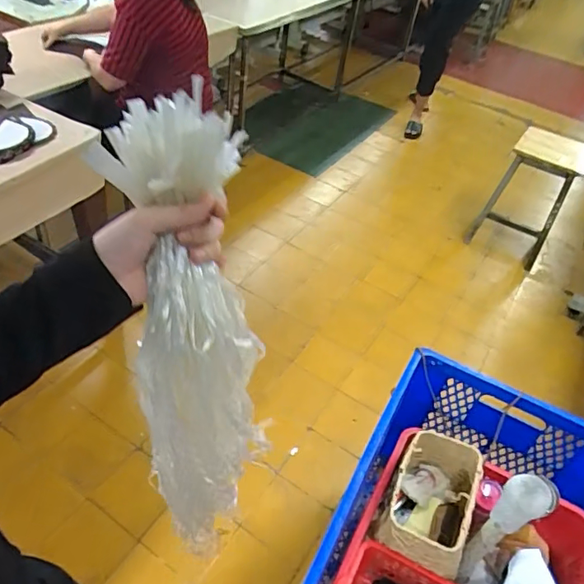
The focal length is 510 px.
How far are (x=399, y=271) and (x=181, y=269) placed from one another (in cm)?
190.2

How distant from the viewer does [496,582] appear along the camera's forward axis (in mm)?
1034

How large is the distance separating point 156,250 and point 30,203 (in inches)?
39.37

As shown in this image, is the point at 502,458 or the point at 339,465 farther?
the point at 339,465

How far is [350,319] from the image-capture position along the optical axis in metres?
2.05

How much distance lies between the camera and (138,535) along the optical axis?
4.587 ft

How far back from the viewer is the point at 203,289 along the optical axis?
42.0 centimetres

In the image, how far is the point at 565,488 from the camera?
114.8 cm

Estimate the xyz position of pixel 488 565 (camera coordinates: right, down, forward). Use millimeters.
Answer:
(404, 566, 1061)

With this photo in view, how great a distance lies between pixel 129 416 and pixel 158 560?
17.41 inches

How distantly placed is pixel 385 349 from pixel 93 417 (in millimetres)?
1075

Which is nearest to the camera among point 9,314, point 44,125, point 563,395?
point 9,314

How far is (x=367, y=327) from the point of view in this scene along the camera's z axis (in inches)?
79.60

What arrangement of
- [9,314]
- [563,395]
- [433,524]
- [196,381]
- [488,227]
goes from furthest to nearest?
[488,227], [563,395], [433,524], [196,381], [9,314]

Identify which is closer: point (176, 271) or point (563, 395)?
point (176, 271)

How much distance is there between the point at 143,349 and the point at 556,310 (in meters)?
2.12

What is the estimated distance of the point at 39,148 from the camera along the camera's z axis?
4.252 ft

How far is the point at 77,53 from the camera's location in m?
1.74

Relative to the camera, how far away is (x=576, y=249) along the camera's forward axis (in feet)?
8.11

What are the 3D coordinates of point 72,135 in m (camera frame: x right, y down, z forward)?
(-0.604, -0.430, 1.371)

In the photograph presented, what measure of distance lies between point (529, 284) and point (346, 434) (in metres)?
1.15

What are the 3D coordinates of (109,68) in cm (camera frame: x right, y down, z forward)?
(-60.4, -73.6, 165.0)

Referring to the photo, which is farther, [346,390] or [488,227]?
[488,227]
